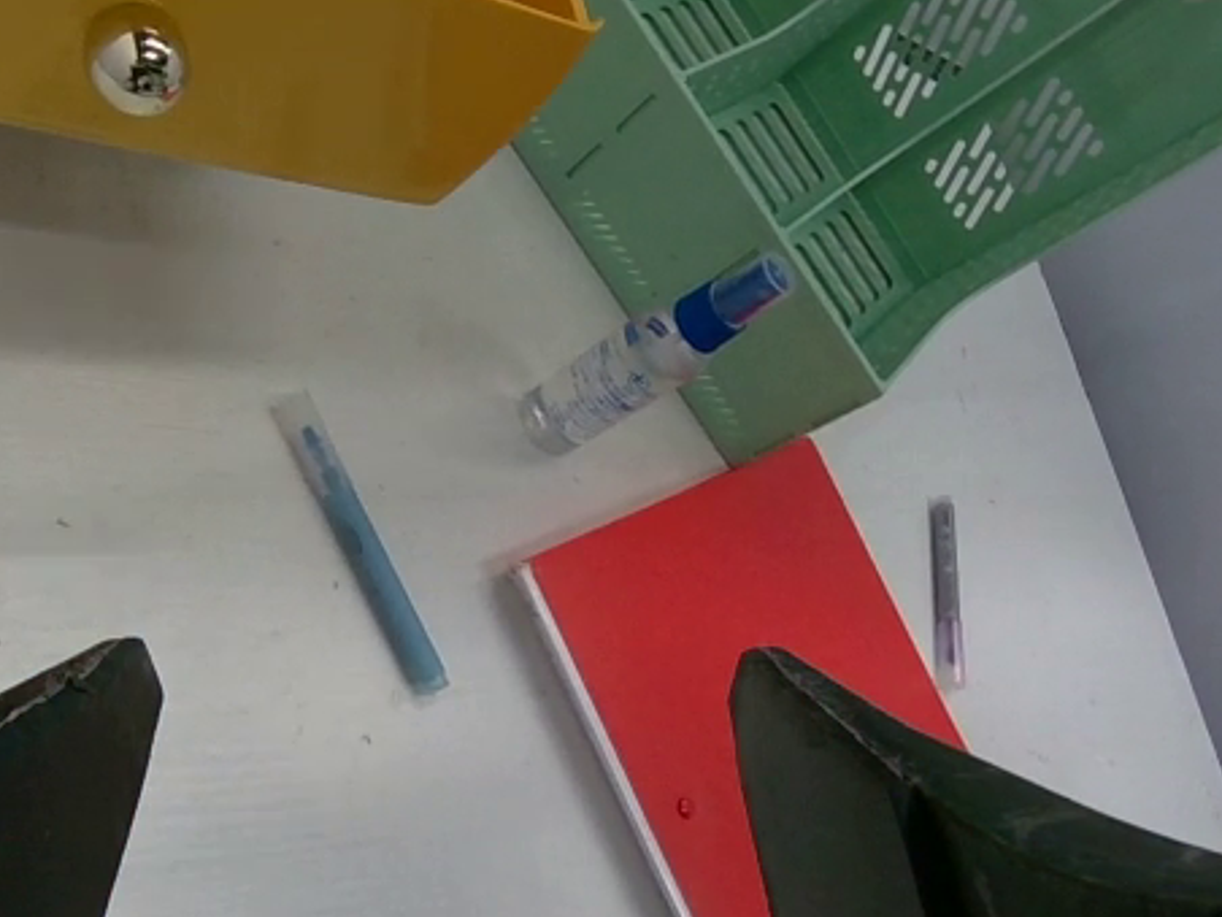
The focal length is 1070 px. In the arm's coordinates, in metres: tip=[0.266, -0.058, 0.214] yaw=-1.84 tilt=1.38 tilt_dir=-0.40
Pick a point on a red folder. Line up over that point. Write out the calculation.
Red folder: pixel (742, 580)
Where the gripper would land: (64, 862)
Gap right in the picture ≈ 0.272 m
Gap up in the picture ≈ 0.151 m
Picture right, in the arm's axes = (cos(yaw), sin(yaw)) = (cos(-1.84), sin(-1.84)) = (-0.266, -0.964)
Picture up, in the arm's axes = (-sin(yaw), cos(yaw)) = (0.964, -0.266)
Move = gap right · picture right + gap up · picture up = 0.272 · (-0.266, -0.964) + 0.151 · (0.964, -0.266) = (0.073, -0.302) m
Goal = tip + move = (0.266, -0.058) + (0.073, -0.302) = (0.339, -0.360) m
Distance to move = √(0.073² + (-0.302)²) = 0.311 m
Lined up to begin with (within 0.02 m)? 0.311 ≥ 0.02, so no
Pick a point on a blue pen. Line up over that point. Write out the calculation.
Blue pen: pixel (369, 553)
Where the gripper would land: (64, 862)
Gap right in the picture ≈ 0.083 m
Gap up in the picture ≈ 0.114 m
Picture right, in the arm's axes = (cos(yaw), sin(yaw)) = (cos(-1.84), sin(-1.84)) = (-0.266, -0.964)
Picture up, in the arm's axes = (-sin(yaw), cos(yaw)) = (0.964, -0.266)
Move = gap right · picture right + gap up · picture up = 0.083 · (-0.266, -0.964) + 0.114 · (0.964, -0.266) = (0.088, -0.110) m
Goal = tip + move = (0.266, -0.058) + (0.088, -0.110) = (0.354, -0.168) m
Distance to move = √(0.088² + (-0.110)²) = 0.141 m
Lined up to begin with (within 0.02 m)? 0.141 ≥ 0.02, so no
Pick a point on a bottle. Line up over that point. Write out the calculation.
Bottle: pixel (655, 361)
Where the gripper would land: (64, 862)
Gap right in the picture ≈ 0.162 m
Gap up in the picture ≈ 0.188 m
Picture right, in the arm's axes = (cos(yaw), sin(yaw)) = (cos(-1.84), sin(-1.84)) = (-0.266, -0.964)
Picture up, in the arm's axes = (-sin(yaw), cos(yaw)) = (0.964, -0.266)
Move = gap right · picture right + gap up · picture up = 0.162 · (-0.266, -0.964) + 0.188 · (0.964, -0.266) = (0.138, -0.206) m
Goal = tip + move = (0.266, -0.058) + (0.138, -0.206) = (0.404, -0.264) m
Distance to move = √(0.138² + (-0.206)²) = 0.248 m
Lined up to begin with (within 0.02 m)? 0.248 ≥ 0.02, so no
